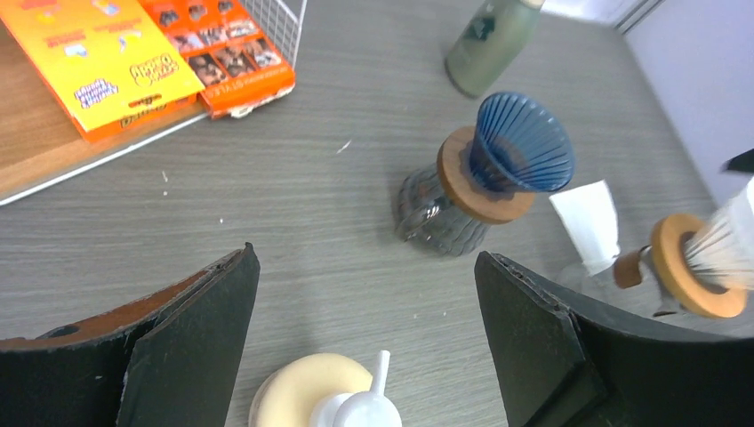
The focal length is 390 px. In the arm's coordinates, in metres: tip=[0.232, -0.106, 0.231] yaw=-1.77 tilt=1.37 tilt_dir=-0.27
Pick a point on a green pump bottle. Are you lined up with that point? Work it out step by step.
Green pump bottle: pixel (498, 31)
Spot straight below the gripper: (284, 347)
Error right in the image ≈ 0.202 m
Error up in the image ≈ 0.362 m
Image right, in the arm's axes = (cos(yaw), sin(yaw)) = (cos(-1.77), sin(-1.77)) = (-0.198, -0.980)
Image up, in the arm's axes = (-sin(yaw), cos(yaw)) = (0.980, -0.198)
Move = error right * image right + error up * image up = 0.202 * (-0.198, -0.980) + 0.362 * (0.980, -0.198) = (0.315, -0.270) m
Target = tip + move = (0.232, -0.106) + (0.315, -0.270) = (0.547, -0.376) m
Length of the move = sqrt(0.315^2 + (-0.270)^2) = 0.415 m
Lined up (within 0.02 m)? 0.415 >= 0.02, so no
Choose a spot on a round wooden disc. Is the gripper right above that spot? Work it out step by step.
Round wooden disc: pixel (493, 208)
Spot straight below the gripper: (284, 347)
Error right in the image ≈ 0.156 m
Error up in the image ≈ 0.109 m
Image right, in the arm's axes = (cos(yaw), sin(yaw)) = (cos(-1.77), sin(-1.77)) = (-0.198, -0.980)
Image up, in the arm's axes = (-sin(yaw), cos(yaw)) = (0.980, -0.198)
Move = error right * image right + error up * image up = 0.156 * (-0.198, -0.980) + 0.109 * (0.980, -0.198) = (0.076, -0.174) m
Target = tip + move = (0.232, -0.106) + (0.076, -0.174) = (0.308, -0.280) m
Length of the move = sqrt(0.076^2 + (-0.174)^2) = 0.190 m
Lined up (within 0.02 m)? 0.190 >= 0.02, so no
